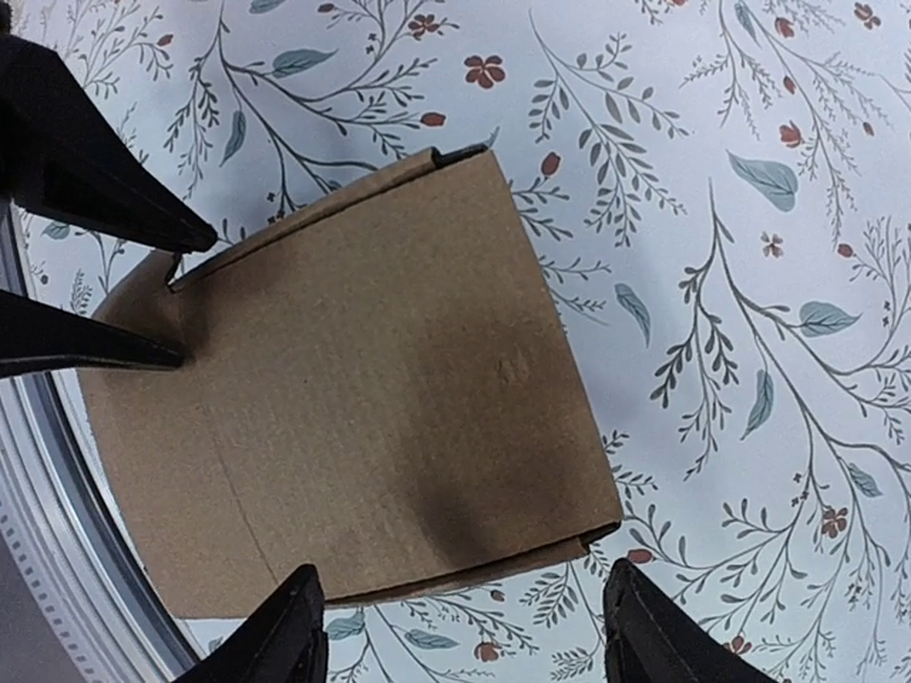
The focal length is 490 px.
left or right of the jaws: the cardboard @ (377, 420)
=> Going by the photo, left.
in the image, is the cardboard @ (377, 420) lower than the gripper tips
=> No.
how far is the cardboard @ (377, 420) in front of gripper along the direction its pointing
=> Something like 1.5 inches.
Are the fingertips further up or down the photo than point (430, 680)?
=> The fingertips are further up in the photo.
